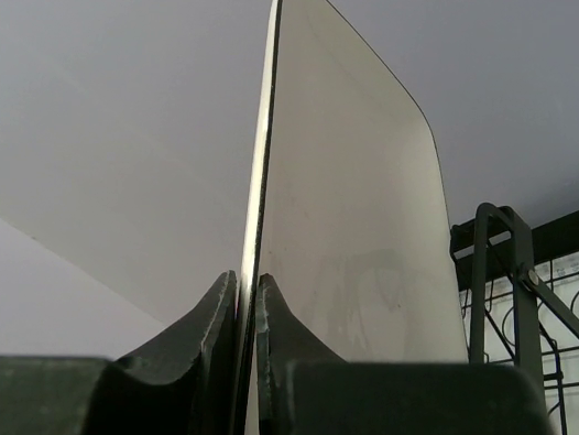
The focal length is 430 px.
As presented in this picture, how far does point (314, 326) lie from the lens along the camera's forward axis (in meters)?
0.19

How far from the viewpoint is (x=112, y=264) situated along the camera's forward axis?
0.78 m

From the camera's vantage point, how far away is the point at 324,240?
0.699 feet

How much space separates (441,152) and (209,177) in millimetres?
293

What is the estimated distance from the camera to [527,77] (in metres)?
0.39

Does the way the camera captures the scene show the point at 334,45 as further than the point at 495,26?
No

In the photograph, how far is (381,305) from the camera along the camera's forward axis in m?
0.22

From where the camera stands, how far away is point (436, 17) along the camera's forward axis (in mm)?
381

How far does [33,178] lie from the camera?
670 millimetres

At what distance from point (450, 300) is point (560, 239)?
1.007 feet

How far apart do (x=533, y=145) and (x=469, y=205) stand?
93mm

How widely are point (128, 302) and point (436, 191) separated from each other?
2.345 feet

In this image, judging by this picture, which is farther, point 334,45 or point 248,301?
point 334,45

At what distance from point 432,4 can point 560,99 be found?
0.14 m

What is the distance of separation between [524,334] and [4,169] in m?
0.75

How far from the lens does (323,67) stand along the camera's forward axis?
0.828 feet

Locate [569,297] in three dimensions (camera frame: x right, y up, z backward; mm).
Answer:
(291, -84, -457)

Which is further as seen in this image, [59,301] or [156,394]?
[59,301]

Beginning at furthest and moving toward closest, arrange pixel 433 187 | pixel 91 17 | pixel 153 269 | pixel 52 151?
pixel 153 269
pixel 52 151
pixel 91 17
pixel 433 187

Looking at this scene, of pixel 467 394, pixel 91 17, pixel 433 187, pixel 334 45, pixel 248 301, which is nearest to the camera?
pixel 467 394

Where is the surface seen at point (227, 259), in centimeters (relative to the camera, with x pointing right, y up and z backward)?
(-10.0, -6.8, -68.7)

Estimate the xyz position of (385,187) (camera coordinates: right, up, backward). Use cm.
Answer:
(5.8, 1.8, -26.5)

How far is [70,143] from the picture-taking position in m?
0.60
